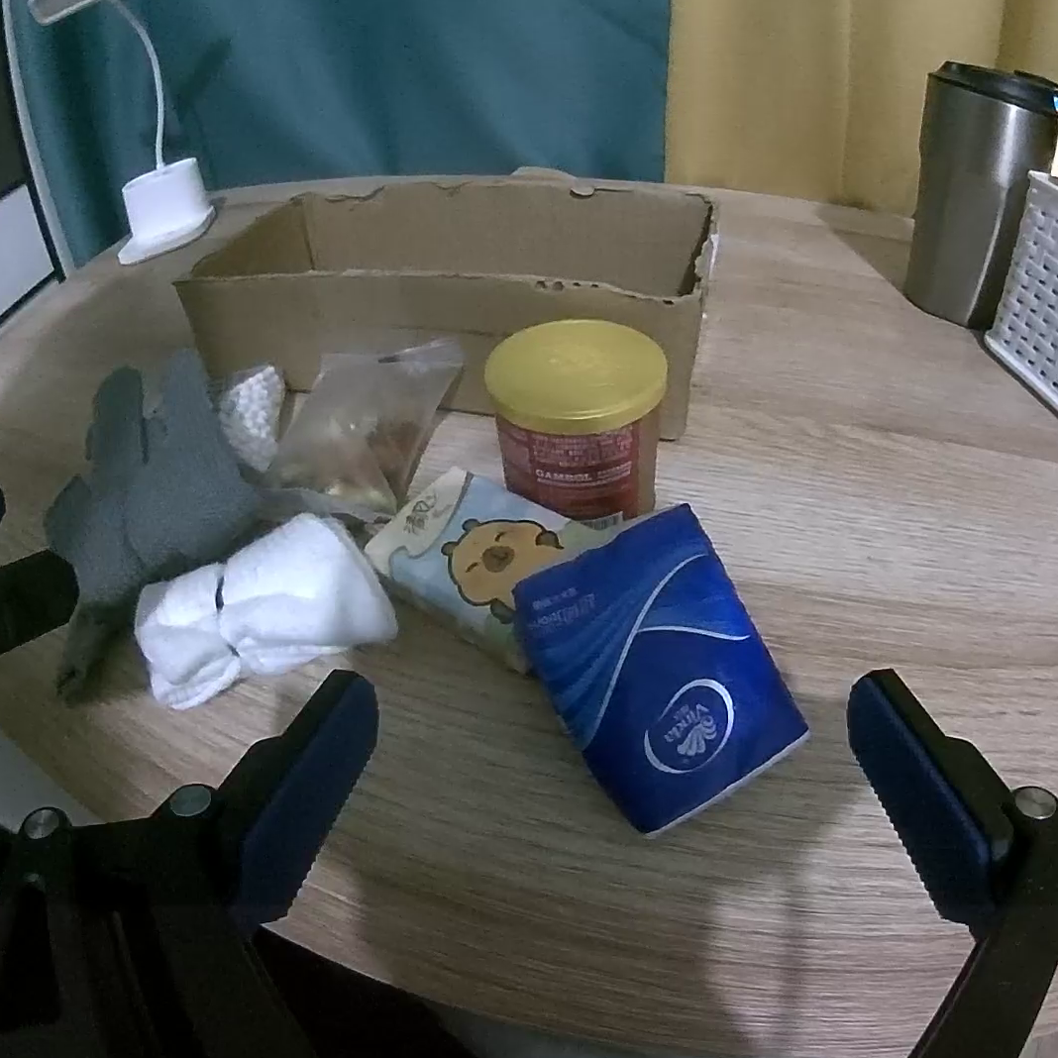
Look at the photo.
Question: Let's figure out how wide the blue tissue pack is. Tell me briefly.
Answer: 56 mm, roughly.

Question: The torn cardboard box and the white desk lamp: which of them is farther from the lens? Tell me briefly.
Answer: I'd go with the white desk lamp.

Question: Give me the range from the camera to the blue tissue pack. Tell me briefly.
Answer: I'd estimate 149 mm.

